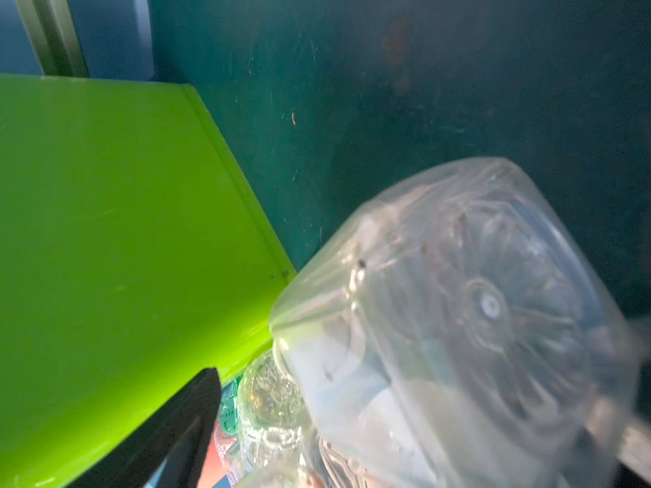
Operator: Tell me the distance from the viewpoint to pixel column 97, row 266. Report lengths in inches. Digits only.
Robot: 6.0
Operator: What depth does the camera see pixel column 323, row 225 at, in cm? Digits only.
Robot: 15.7
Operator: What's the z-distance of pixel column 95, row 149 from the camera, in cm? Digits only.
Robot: 17.8
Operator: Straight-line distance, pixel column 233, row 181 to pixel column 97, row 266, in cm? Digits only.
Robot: 9.3
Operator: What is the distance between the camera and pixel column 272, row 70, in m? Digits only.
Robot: 0.148
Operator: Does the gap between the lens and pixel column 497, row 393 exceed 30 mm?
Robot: yep
